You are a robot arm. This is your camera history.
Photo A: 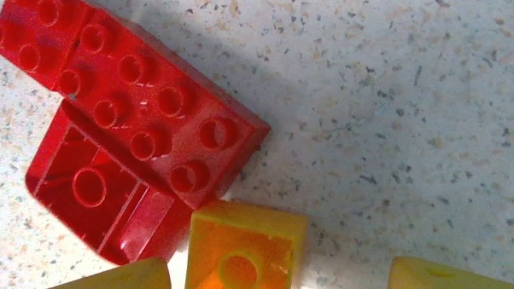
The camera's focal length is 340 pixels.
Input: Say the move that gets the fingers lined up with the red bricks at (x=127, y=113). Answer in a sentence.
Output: To face the red bricks at (x=127, y=113) head-on, the hand should translate 47 mm left and 37 mm up.
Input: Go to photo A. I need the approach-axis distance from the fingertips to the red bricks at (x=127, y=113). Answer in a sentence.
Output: The forward distance from the fingertips along the gripper's pointing direction to the red bricks at (x=127, y=113) is 29 mm.
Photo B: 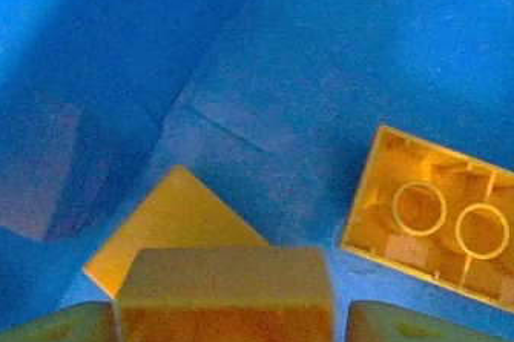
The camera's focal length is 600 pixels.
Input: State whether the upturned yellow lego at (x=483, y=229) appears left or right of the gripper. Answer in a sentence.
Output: Measured against the claw, the upturned yellow lego at (x=483, y=229) lies right.
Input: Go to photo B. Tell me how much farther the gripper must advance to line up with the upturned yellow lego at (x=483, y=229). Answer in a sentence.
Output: In the gripper's forward direction, the gap from the tips to the upturned yellow lego at (x=483, y=229) measures 51 mm.
